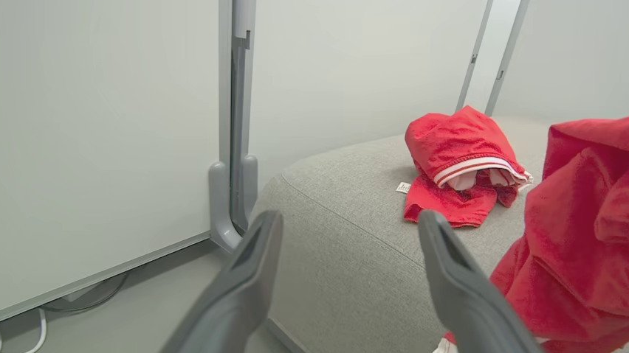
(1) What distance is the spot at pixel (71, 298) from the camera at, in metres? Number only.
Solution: 0.723
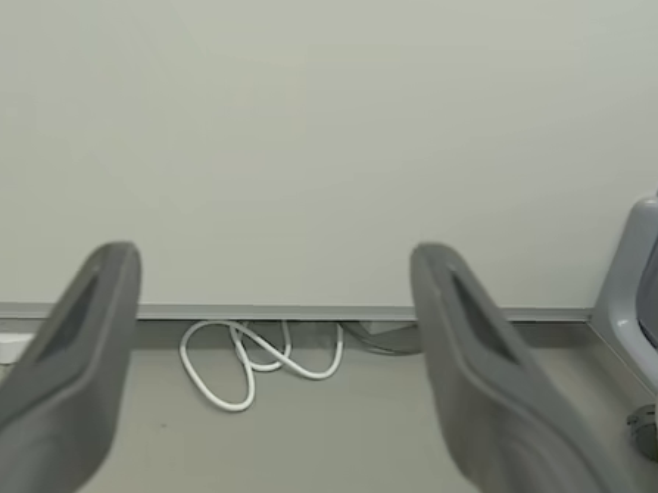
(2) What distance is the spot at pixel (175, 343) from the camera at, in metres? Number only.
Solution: 0.894
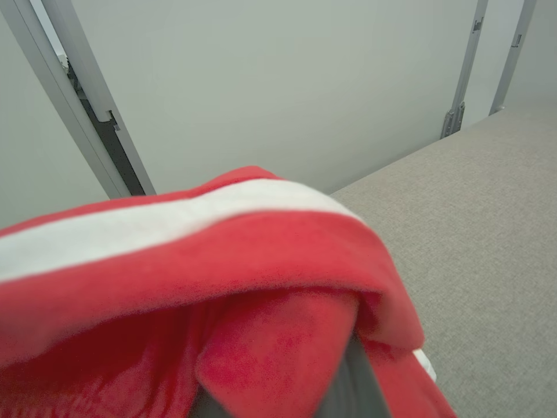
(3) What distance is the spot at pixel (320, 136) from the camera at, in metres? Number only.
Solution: 0.709
